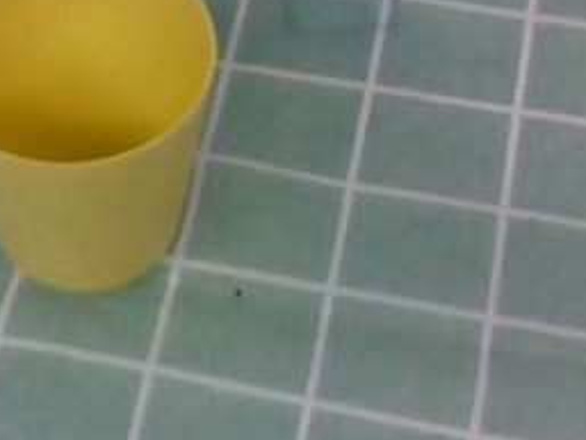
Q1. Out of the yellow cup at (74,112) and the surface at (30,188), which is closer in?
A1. The surface at (30,188).

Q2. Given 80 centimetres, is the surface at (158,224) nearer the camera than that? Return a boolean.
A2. True

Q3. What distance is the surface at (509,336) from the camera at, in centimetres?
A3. About 43.6 centimetres.

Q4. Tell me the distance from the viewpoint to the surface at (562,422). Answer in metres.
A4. About 0.422 metres.

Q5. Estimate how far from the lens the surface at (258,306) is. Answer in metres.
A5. About 0.432 metres.

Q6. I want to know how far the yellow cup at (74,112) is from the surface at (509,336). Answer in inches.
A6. About 6.0 inches.

